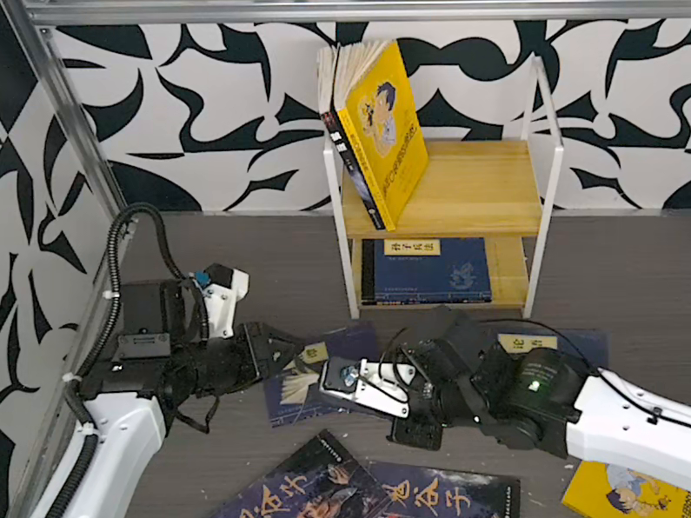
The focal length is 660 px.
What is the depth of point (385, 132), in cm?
88.5
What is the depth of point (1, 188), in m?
0.93
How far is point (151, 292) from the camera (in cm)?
65.0
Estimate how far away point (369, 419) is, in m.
0.98
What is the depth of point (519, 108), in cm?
112.7
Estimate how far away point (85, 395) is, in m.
0.58
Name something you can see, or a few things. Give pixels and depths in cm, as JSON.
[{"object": "wooden white frame bookshelf", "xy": [473, 229], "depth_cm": 94.2}, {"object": "black book leaning on shelf", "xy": [333, 119], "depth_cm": 78.5}]
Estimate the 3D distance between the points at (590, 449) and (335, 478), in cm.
45.4
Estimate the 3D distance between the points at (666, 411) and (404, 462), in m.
0.49
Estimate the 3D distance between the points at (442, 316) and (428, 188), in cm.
45.6
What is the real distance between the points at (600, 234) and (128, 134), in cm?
87.1
